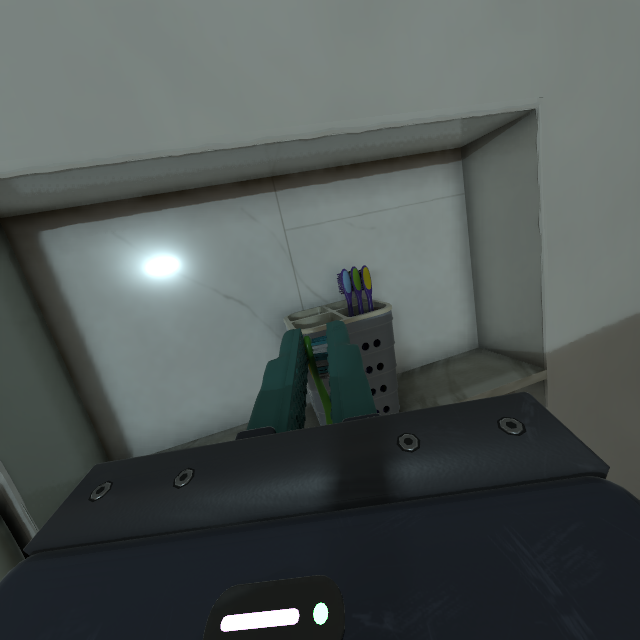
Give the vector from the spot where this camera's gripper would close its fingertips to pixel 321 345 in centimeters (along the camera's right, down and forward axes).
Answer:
(0.2, 0.3, -0.6)

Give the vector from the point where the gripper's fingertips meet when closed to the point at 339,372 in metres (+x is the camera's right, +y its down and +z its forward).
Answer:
(0.009, 0.009, -0.050)

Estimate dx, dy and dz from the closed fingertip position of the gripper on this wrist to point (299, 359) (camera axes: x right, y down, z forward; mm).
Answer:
(-8, 7, -29)

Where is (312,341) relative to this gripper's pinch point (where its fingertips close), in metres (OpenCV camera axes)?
(-0.003, 0.001, -0.004)

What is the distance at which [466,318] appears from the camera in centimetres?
42.2

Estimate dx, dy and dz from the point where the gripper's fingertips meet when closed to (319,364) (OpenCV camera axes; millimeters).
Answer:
(1, 14, -3)

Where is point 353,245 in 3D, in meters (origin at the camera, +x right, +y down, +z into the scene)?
(0.046, -0.102, 0.359)

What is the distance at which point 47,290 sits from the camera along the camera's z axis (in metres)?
0.29

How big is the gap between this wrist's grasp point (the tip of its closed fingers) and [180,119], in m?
0.20

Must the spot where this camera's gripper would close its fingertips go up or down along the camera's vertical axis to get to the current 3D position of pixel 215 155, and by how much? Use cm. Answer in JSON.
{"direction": "up", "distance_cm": 15.2}

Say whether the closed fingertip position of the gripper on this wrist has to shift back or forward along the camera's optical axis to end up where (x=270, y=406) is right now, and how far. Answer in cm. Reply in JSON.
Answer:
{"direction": "back", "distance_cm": 5.9}

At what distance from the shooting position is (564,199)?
29.9 cm

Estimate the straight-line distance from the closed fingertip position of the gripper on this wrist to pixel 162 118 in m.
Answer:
0.21

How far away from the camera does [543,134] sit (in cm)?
27.9

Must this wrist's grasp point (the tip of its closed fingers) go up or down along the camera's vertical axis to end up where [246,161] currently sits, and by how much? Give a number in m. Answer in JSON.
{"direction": "up", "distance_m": 0.164}

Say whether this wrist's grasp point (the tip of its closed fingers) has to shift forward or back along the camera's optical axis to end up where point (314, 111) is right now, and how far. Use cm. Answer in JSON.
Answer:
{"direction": "forward", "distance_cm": 7.2}

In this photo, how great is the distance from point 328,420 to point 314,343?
56 mm

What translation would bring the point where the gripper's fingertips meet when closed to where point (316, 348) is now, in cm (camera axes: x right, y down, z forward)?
(0.0, 0.5, -0.5)
